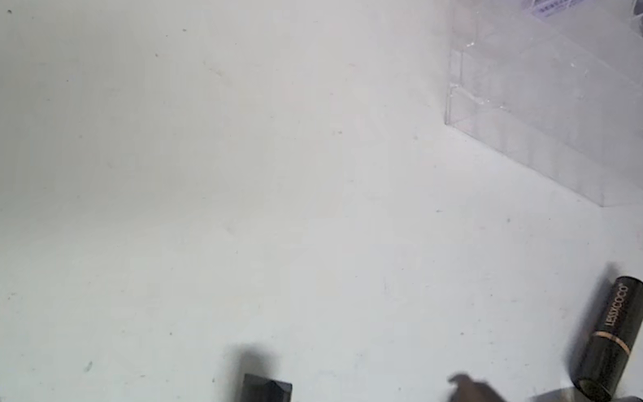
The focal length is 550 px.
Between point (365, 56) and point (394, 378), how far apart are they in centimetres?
15.6

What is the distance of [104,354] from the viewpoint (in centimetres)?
21.1

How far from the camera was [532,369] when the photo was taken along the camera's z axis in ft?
1.148

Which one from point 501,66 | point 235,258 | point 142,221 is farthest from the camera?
point 501,66

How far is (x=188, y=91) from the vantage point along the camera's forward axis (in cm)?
24.4

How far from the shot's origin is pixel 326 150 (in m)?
0.286

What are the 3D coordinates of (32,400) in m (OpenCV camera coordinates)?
(-0.104, 0.067, 0.195)

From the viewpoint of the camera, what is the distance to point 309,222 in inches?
10.79

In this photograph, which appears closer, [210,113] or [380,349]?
[210,113]

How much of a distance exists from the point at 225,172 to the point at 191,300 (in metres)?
0.055

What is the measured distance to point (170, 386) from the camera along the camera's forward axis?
22.6 cm

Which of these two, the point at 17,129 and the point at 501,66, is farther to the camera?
the point at 501,66

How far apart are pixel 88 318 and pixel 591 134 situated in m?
0.360

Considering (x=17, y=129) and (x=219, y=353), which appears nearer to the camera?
(x=17, y=129)

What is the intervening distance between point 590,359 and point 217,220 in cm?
24.0

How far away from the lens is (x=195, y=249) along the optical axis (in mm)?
238

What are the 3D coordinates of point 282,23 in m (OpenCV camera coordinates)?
(-0.021, -0.088, 0.280)

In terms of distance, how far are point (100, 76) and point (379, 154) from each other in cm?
15.4

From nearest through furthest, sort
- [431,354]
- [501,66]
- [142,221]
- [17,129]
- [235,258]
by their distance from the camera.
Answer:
[17,129]
[142,221]
[235,258]
[431,354]
[501,66]

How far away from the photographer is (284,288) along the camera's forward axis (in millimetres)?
262

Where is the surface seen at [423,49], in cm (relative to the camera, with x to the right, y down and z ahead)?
(6.0, -8.8, 33.9)

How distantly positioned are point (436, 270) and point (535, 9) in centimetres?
16.3

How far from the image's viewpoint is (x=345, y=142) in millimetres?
295
